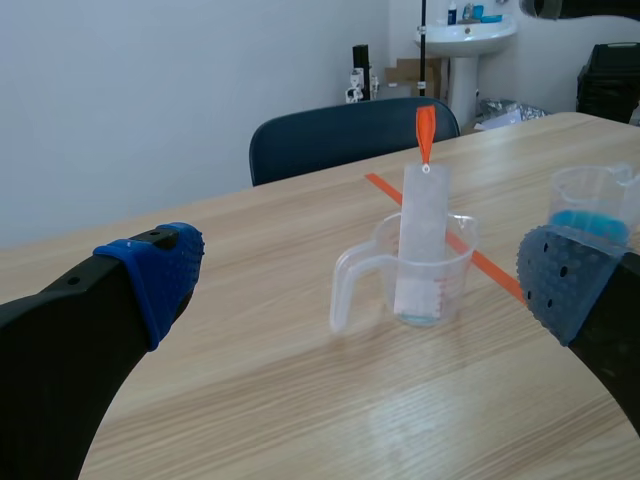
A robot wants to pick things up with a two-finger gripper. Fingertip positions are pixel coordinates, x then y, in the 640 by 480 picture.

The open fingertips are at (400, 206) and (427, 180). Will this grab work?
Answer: No

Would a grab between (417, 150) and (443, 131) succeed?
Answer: Yes

